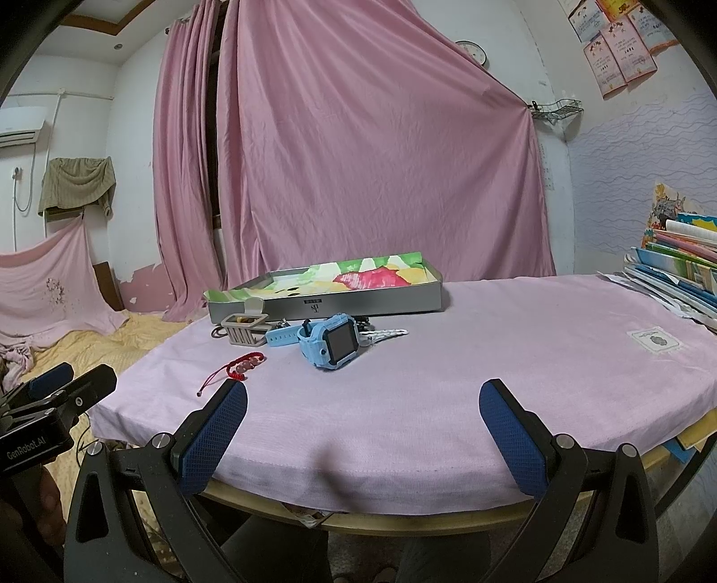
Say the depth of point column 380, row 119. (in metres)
It's roughly 1.045 metres from the lens.
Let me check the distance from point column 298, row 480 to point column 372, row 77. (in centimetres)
roughly 143.4 centimetres
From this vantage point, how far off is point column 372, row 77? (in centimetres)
About 97.6 centimetres from the camera.
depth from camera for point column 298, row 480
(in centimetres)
Depth: 13.4 centimetres.
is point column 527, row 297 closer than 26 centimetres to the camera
No.
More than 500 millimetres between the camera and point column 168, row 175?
Yes.
